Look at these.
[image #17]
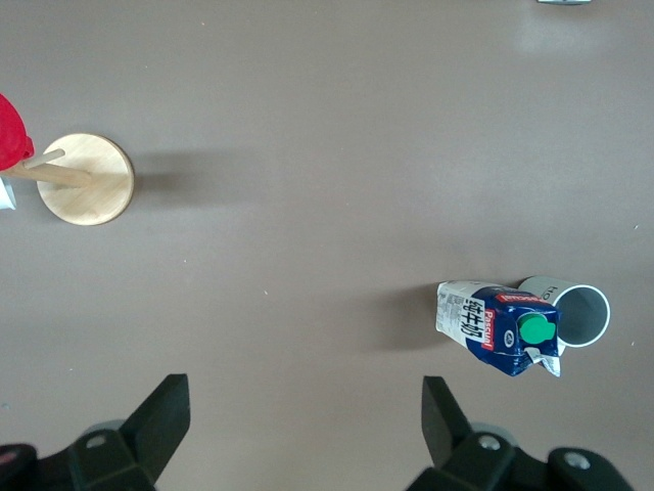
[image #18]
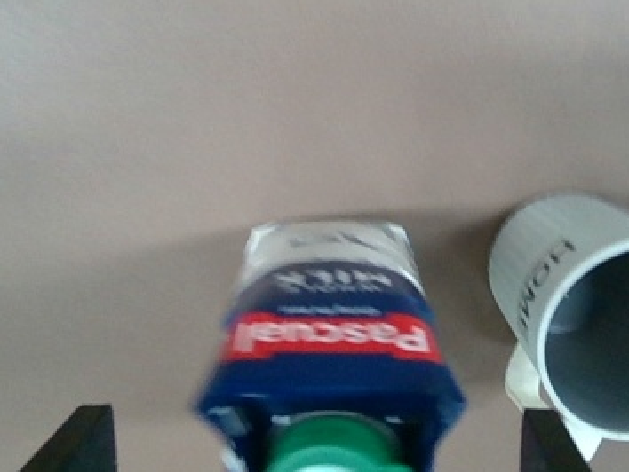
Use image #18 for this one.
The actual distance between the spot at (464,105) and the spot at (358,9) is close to 6.7 centimetres.
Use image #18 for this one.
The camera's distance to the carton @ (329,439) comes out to 16.0 centimetres.
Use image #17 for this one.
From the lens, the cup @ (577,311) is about 55.0 centimetres away.
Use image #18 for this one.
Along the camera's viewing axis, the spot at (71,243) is 34.2 centimetres out.
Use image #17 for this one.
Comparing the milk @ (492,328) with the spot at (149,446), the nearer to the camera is the spot at (149,446).
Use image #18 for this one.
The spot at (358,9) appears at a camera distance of 30.9 centimetres.
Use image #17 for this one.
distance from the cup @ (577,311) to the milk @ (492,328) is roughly 19.7 centimetres
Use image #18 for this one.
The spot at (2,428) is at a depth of 37.0 centimetres.
